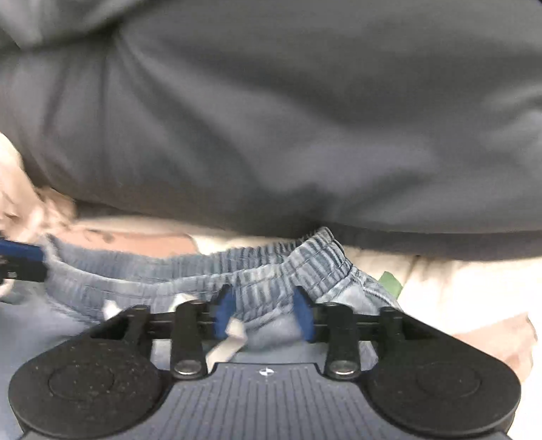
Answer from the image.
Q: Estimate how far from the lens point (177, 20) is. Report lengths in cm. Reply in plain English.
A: Depth: 12.0cm.
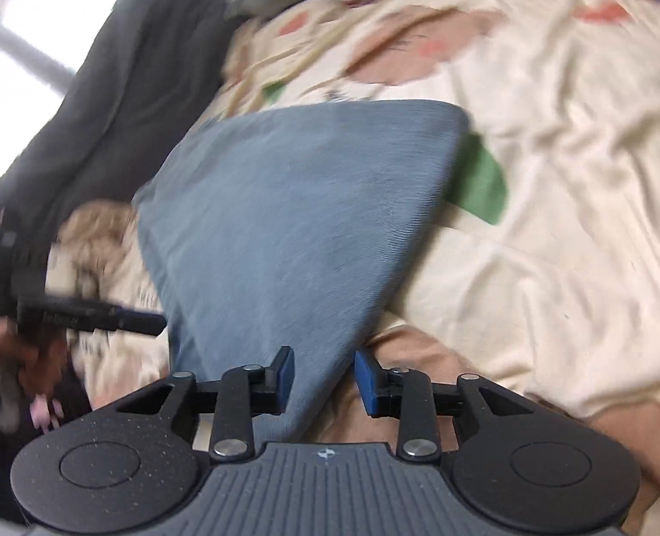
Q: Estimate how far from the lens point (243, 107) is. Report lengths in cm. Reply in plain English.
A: Depth: 53.9cm.
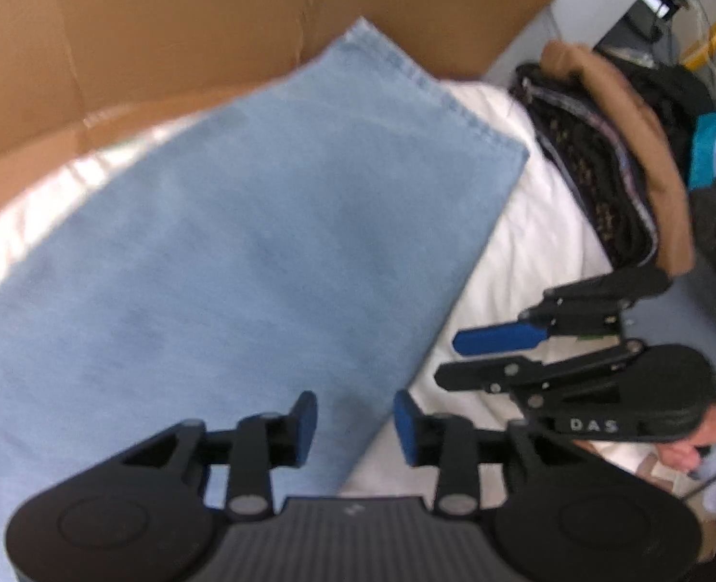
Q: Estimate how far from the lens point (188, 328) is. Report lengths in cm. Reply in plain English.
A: Depth: 17.3cm.
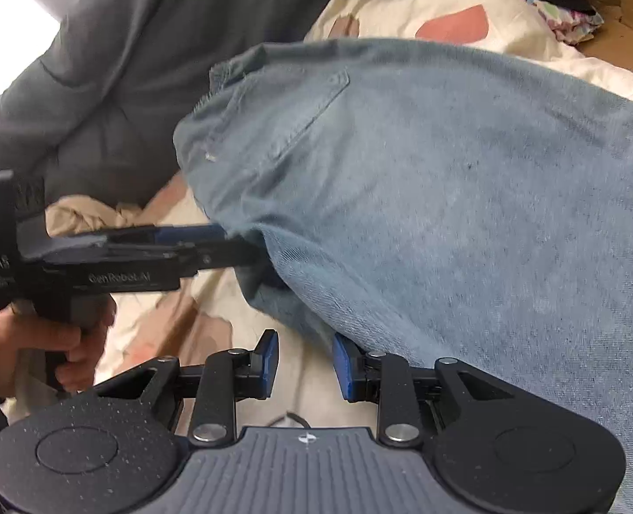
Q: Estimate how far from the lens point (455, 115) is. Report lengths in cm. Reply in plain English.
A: Depth: 22.0cm.
